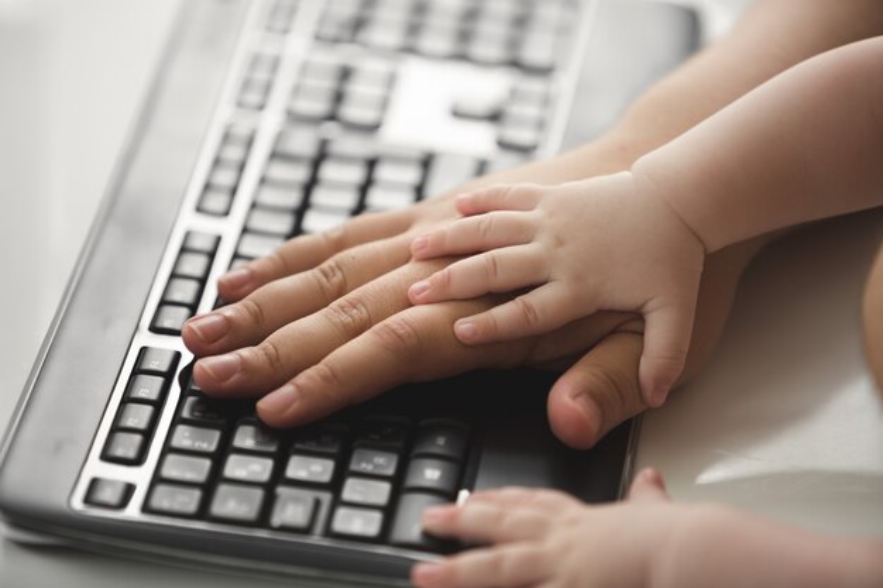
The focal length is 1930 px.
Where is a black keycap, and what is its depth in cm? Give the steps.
Location: (413, 522)
Opposite edges: (412, 547), (416, 494)
Span in pixels = √((416 - 412)² + (547 - 494)²) = 53 px
True span ≈ 1.6 cm
Distance from the camera = focal length × true span / span in pixels = 1930 × 1.6 / 53 = 58.3 cm
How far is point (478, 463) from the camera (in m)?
0.597
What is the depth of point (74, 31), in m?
0.777
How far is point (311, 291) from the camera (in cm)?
65.4
